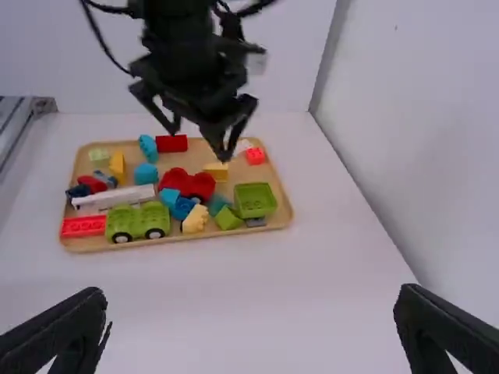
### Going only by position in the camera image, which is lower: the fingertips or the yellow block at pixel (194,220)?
the fingertips

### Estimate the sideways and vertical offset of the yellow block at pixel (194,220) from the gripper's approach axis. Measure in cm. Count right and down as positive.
(-9.1, 18.3)

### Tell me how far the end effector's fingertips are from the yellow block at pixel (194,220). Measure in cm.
40.2

